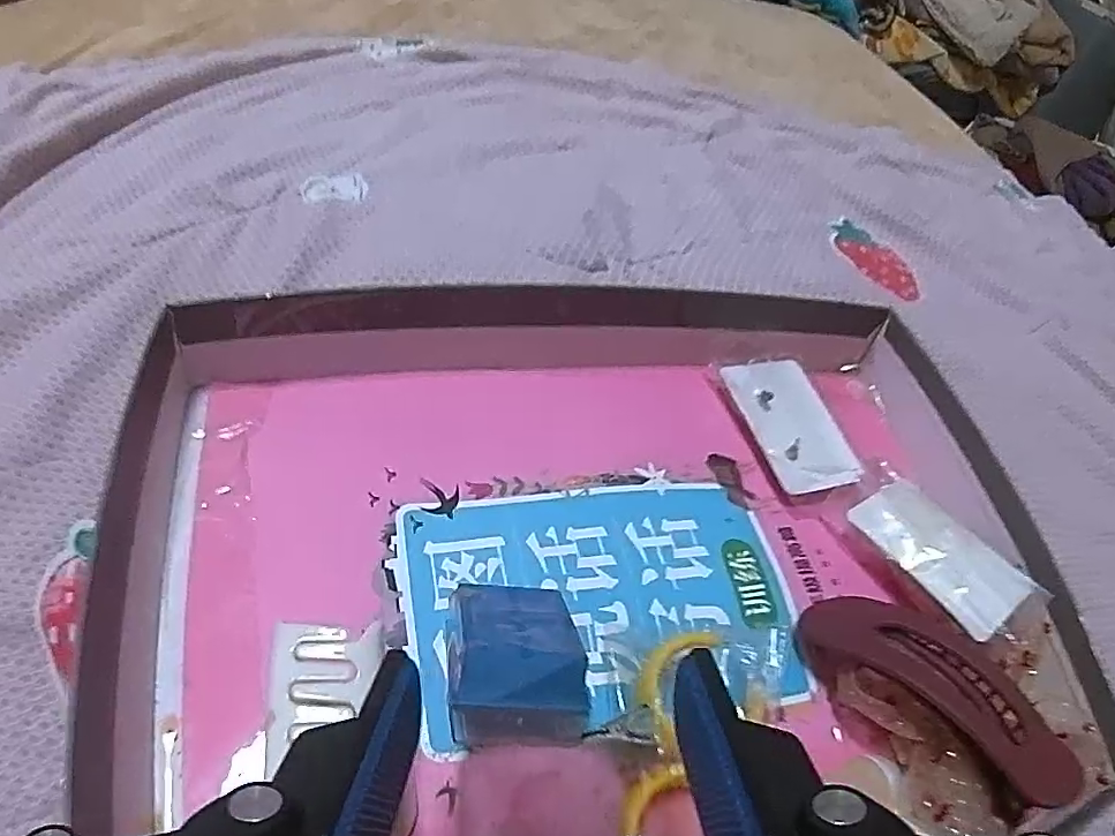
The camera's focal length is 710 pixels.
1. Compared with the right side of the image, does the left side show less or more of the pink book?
more
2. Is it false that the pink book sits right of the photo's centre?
yes
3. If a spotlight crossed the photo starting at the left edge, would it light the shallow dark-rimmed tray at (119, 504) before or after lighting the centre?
before
